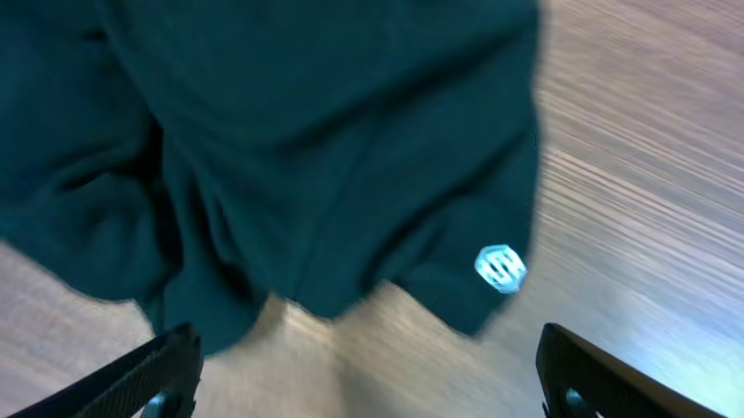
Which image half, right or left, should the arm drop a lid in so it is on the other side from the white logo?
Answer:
Left
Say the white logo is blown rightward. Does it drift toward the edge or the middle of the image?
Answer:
The edge
